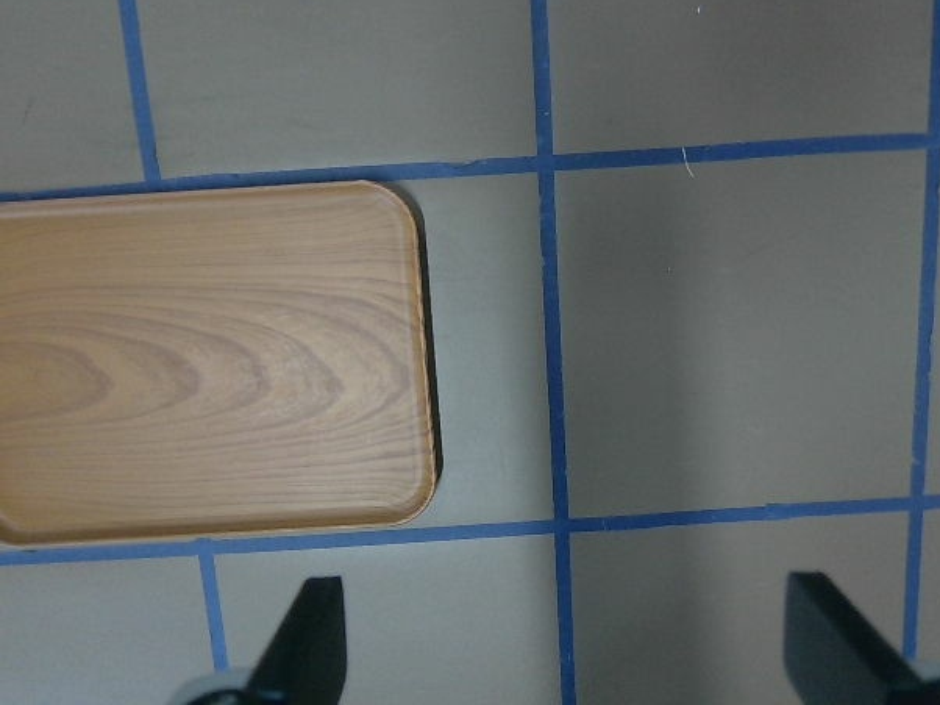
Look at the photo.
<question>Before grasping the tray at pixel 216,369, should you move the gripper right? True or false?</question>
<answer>false</answer>
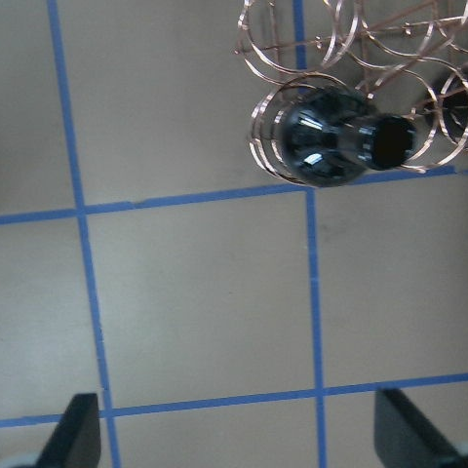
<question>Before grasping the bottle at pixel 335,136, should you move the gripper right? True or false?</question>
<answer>true</answer>
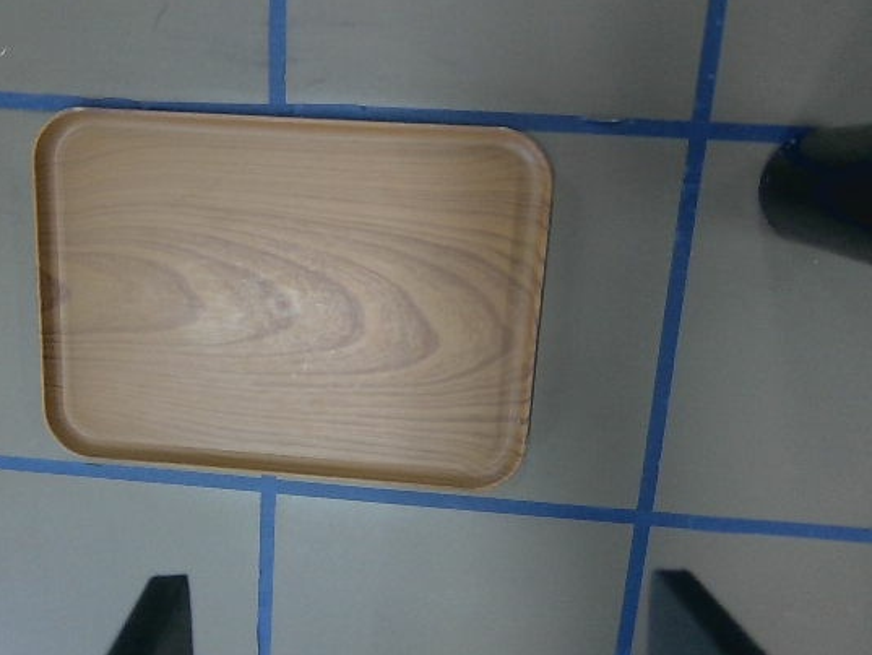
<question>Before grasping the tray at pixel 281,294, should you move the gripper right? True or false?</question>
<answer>false</answer>
